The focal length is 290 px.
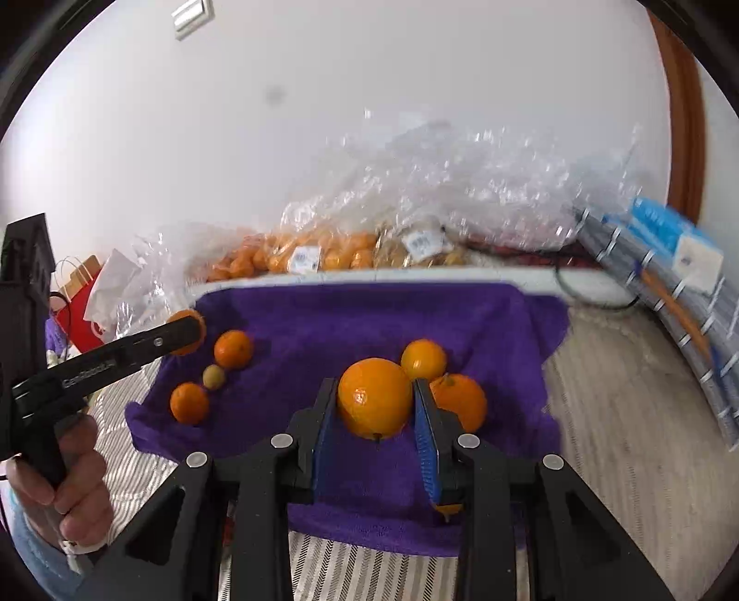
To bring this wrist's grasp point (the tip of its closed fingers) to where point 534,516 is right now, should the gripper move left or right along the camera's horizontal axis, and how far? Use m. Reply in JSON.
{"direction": "right", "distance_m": 0.042}

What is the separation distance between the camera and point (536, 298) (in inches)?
8.72

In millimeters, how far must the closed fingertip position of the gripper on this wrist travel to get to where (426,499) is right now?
79

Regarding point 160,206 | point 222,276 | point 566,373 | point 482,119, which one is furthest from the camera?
point 160,206

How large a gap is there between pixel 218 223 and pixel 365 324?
0.394m

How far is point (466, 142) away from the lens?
0.298 m

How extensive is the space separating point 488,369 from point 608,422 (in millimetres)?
110

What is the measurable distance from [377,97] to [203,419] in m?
0.432

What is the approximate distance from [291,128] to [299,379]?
1.166ft

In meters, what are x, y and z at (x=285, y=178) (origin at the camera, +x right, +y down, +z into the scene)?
(-0.141, -0.214, 0.397)

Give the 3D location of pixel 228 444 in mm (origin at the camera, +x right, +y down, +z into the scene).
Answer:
(-120, 106, 194)

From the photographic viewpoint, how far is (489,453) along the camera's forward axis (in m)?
0.071

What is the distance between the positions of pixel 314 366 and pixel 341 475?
4.11 inches

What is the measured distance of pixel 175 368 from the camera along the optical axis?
0.239m

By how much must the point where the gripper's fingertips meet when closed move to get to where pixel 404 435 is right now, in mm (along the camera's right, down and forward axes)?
(19, 44, 49)

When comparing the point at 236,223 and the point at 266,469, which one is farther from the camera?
the point at 236,223

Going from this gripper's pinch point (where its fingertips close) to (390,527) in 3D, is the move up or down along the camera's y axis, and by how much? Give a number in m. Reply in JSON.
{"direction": "down", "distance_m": 0.066}

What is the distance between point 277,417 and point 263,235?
0.335 metres

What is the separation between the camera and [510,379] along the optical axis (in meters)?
0.180

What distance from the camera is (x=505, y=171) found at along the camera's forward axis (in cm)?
29.5

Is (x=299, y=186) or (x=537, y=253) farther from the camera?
(x=299, y=186)

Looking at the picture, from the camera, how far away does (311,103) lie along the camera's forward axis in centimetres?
32.0

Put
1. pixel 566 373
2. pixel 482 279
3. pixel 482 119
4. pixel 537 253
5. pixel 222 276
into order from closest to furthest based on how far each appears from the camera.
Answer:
pixel 566 373 < pixel 482 279 < pixel 537 253 < pixel 482 119 < pixel 222 276

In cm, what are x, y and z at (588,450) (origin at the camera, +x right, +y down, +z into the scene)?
(14.7, 9.3, 13.9)

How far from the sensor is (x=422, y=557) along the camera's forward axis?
0.390ft

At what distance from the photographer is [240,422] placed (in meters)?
0.210
